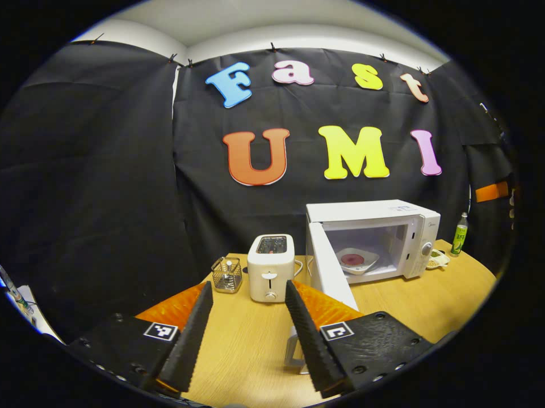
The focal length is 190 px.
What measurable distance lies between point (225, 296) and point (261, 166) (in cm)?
59.1

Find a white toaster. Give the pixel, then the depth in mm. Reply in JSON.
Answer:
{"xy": [269, 275], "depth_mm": 386}

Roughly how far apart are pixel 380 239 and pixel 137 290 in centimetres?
97.8

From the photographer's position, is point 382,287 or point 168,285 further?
point 168,285

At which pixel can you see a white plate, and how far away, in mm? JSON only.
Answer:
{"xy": [357, 260], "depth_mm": 506}

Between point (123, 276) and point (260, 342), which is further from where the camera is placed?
point (123, 276)

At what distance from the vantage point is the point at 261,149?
0.762 m

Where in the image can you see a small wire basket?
(226, 274)

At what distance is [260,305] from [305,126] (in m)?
0.798

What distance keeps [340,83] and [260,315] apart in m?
1.156

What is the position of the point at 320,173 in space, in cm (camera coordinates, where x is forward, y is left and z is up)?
(75.8, -20.9, 14.8)

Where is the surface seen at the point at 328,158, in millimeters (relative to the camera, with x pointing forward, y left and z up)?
(752, -252, 227)

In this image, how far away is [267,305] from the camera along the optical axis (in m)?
0.402

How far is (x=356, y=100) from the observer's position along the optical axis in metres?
0.714

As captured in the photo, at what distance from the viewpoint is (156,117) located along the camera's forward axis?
2.013 ft

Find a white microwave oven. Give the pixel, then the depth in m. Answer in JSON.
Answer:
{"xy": [406, 215], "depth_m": 0.379}

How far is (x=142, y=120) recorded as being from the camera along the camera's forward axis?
0.549 m

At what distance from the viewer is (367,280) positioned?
43.5cm

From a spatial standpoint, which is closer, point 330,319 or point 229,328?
point 330,319

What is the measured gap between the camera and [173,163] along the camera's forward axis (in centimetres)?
72.3

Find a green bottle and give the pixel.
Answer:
(459, 233)

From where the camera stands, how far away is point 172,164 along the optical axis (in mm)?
719
